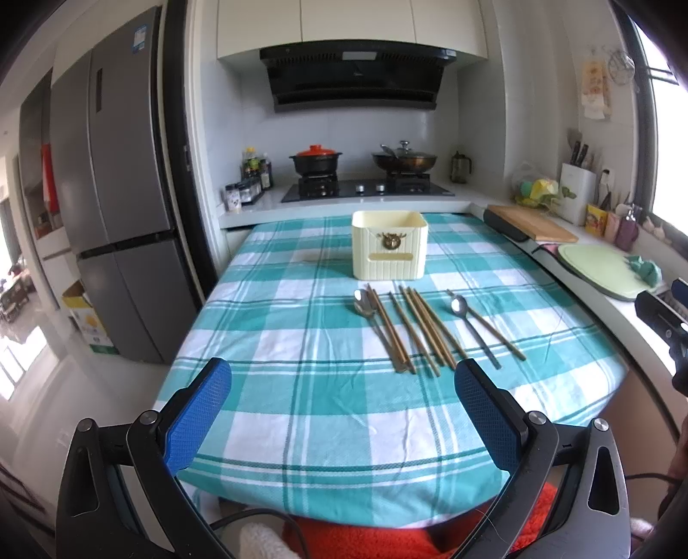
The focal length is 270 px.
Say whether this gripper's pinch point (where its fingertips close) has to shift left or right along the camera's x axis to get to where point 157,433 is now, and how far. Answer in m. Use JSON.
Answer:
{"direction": "left", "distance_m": 0.057}

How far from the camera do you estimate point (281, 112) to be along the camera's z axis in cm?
115.8

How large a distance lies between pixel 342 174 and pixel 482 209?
2.747ft

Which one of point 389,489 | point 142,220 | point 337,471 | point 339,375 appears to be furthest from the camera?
point 142,220

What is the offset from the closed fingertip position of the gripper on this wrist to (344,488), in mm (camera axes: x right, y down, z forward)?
(3, 185, 95)

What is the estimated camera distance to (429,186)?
3.828ft

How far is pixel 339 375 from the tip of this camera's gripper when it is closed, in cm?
25.6

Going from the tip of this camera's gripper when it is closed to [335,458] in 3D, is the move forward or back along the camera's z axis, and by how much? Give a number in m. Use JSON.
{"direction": "forward", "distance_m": 0.125}

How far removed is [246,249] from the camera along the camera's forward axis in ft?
2.60

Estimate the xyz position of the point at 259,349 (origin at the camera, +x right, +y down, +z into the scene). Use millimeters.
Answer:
(-135, 107, 418)

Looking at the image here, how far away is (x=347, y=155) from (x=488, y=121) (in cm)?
80.3

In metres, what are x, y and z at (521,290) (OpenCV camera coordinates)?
(0.417, 0.013, 0.515)

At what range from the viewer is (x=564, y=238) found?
23.02 inches

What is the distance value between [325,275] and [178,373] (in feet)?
1.26

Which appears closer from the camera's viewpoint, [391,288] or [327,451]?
[327,451]

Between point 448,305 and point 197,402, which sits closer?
point 197,402

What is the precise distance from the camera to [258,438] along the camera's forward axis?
277 millimetres

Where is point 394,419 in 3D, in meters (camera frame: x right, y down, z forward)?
(0.066, 0.167, 0.296)

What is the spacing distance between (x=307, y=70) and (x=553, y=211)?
1.29m

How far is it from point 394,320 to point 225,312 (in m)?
0.34

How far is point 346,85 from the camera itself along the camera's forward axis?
3.465 feet

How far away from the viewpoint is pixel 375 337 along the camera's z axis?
0.43m

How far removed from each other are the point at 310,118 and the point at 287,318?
4.112ft

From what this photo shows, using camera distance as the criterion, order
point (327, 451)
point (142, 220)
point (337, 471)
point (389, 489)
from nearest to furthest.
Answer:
point (389, 489) → point (337, 471) → point (327, 451) → point (142, 220)

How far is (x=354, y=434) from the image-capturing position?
282 millimetres

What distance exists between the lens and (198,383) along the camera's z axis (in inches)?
3.42

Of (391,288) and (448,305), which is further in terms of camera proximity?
(391,288)
